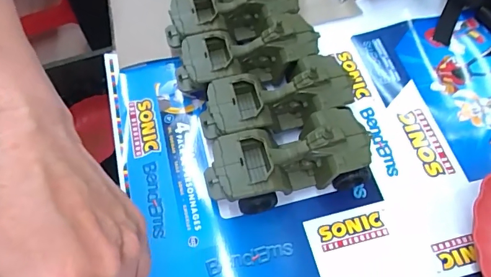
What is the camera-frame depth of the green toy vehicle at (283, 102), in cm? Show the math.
Edge pixels: (200, 118), (351, 79)
Real span across the line of sight ≈ 19.7 cm
Apparent span = sqrt((351 - 200)^2 + (118 - 79)^2) = 156 px
Focal length ≈ 420 px
Depth = focal length * real span / apparent span = 420 * 19.7 / 156 = 53.0 cm
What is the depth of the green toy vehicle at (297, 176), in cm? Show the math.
Edge pixels: (206, 183), (370, 142)
Real span across the line of sight ≈ 19.8 cm
Apparent span = sqrt((370 - 206)^2 + (183 - 142)^2) = 169 px
Depth = focal length * real span / apparent span = 420 * 19.8 / 169 = 49.2 cm
